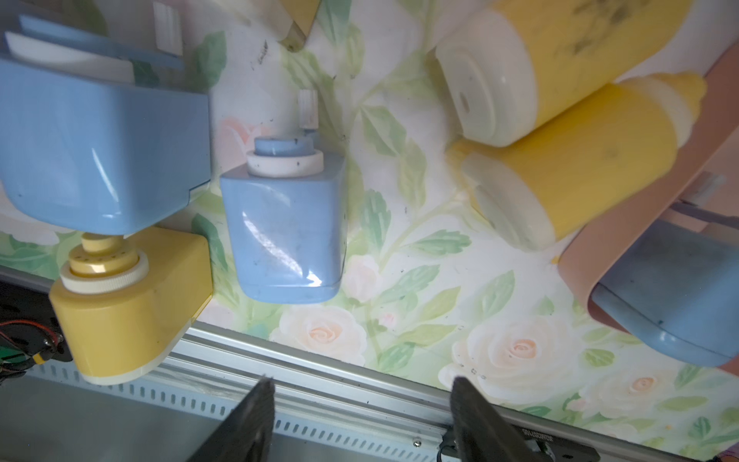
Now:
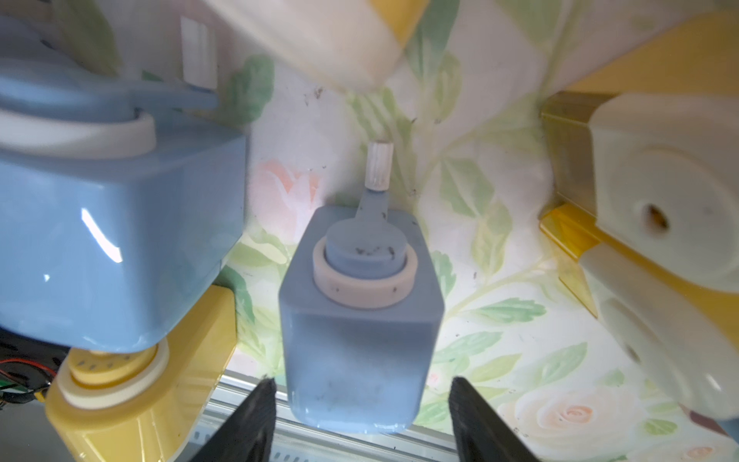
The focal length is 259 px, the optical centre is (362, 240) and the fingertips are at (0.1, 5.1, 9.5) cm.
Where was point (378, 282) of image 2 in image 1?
[286, 158]
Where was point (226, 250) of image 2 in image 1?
[194, 185]
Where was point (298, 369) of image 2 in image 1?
[238, 237]
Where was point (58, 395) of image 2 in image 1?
[59, 285]
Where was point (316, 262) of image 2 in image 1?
[246, 155]
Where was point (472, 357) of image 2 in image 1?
[419, 293]
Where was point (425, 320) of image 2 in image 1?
[321, 184]
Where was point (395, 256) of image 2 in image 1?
[298, 142]
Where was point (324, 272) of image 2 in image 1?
[251, 158]
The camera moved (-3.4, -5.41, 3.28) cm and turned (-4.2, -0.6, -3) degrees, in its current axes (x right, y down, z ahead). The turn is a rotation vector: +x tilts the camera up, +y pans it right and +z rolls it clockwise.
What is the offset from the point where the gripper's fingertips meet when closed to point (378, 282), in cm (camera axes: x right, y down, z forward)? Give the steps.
Same point in image 1: (286, 158)
Lens distortion: small
With the camera's turn undone = (286, 158) rotated by (4.2, 0.6, 3) degrees = (292, 133)
Shift in y = 133 − 282 = -149 px
Pixels from centre = 133 − 240 = -107 px
Depth = (focal length × move down − pixels from centre × move ahead) / shift = (259 × (-5.41) − (-107) × 3.28) / (-149) = (-1401.19 − (-350.96)) / (-149) = -1050.23 / (-149) = 7.0 cm
Right of the camera = (x − centre x) × depth / focal length = (378 − 362) × 7.0 / 259 = 0.4 cm
Down from the camera = (y − centre y) × depth / focal length = (282 − 240) × 7.0 / 259 = 1.1 cm
Offset = (right, down, depth) − fingertips = (0.4, 1.1, 7.0) − (0.1, 5.1, 9.5) = (0.3, -4.0, -2.5) cm
Between the fingers? no
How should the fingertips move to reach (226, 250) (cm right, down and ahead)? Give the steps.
Same point in image 1: (194, 185)
Lens distortion: small
With the camera's turn undone = (194, 185) rotated by (4.2, 0.6, 3) degrees = (198, 156)
Shift in y = 156 − 250 = -94 px
Pixels from centre = 156 − 240 = -84 px
Depth = (focal length × move down − pixels from centre × move ahead) / shift = (259 × (-5.41) − (-84) × 3.28) / (-94) = (-1401.19 − (-275.52)) / (-94) = -1125.67 / (-94) = 12.0 cm
Right of the camera = (x − centre x) × depth / focal length = (226 − 362) × 12.0 / 259 = -6.3 cm
Down from the camera = (y − centre y) × depth / focal length = (250 − 240) × 12.0 / 259 = 0.5 cm
Offset = (right, down, depth) − fingertips = (-6.3, 0.5, 12.0) − (0.1, 5.1, 9.5) = (-6.4, -4.6, 2.5) cm
Between the fingers? no
